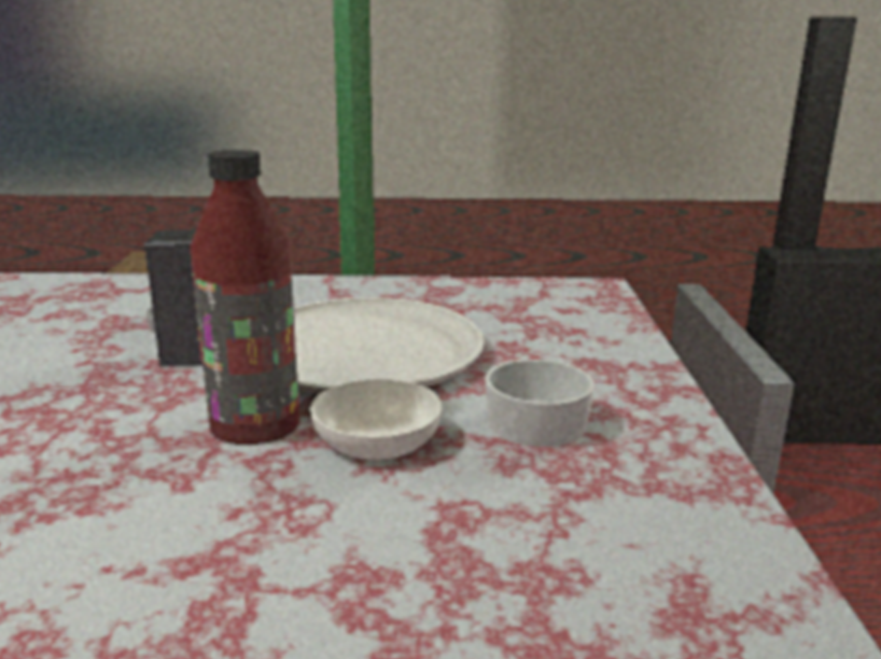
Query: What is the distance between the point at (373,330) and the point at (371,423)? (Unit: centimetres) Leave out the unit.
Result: 17
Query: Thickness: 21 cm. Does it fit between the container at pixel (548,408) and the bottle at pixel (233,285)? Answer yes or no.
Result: No.
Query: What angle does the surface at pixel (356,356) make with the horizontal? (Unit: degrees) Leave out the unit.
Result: 0
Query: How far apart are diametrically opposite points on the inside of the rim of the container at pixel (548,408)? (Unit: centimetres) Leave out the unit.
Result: 6
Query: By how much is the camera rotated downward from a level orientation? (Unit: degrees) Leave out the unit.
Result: 21
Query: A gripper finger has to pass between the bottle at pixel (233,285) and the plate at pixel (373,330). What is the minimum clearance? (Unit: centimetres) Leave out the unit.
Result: 1
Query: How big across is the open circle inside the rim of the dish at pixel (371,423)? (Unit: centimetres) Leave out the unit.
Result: 8
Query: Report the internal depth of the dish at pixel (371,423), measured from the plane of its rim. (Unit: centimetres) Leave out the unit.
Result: 2
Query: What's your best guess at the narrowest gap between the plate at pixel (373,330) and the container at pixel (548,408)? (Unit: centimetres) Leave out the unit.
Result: 4
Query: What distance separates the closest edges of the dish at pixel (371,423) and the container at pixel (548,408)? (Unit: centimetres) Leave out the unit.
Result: 3
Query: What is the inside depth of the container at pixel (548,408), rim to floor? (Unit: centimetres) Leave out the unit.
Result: 3
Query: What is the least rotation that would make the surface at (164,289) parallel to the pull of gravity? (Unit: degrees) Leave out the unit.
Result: 0
